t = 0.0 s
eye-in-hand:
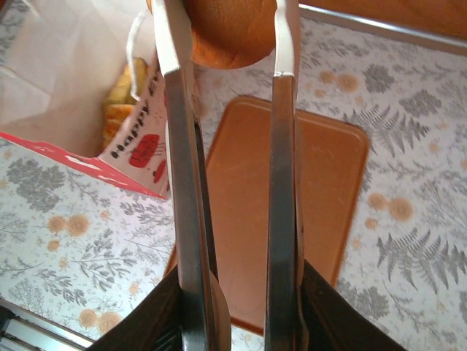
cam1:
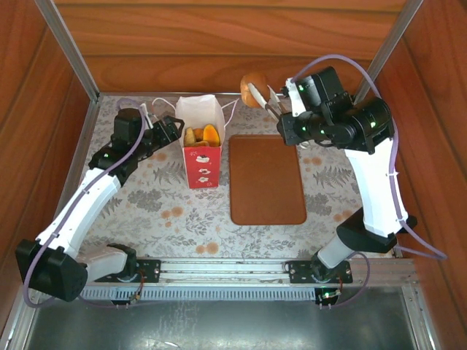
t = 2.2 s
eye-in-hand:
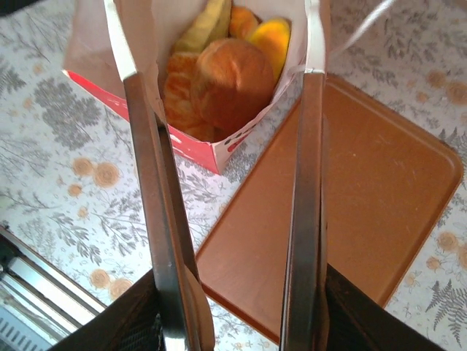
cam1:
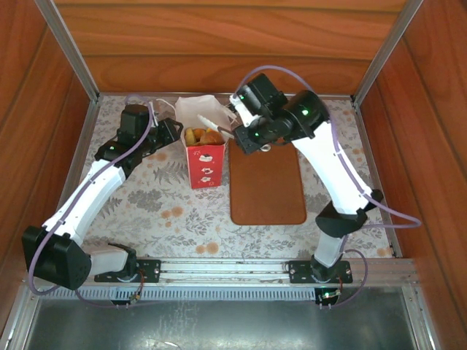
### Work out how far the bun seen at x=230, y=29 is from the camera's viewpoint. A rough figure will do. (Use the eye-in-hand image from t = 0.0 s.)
Approx. 13 centimetres

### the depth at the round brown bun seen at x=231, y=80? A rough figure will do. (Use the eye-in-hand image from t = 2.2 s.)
Approx. 27 centimetres

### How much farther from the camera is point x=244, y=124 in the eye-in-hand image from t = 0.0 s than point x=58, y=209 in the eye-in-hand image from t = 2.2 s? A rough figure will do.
9 centimetres

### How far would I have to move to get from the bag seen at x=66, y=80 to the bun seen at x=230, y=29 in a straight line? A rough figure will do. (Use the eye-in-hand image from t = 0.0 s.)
Approx. 31 centimetres

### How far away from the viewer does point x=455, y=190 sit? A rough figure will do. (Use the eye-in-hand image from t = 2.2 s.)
Approx. 42 centimetres

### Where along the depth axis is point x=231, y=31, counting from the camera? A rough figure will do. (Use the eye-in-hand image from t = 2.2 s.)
Approx. 37 centimetres

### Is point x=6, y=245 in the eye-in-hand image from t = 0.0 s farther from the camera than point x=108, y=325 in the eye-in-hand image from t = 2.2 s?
Yep

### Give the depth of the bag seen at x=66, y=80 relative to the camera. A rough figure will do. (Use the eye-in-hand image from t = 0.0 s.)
Approx. 35 centimetres

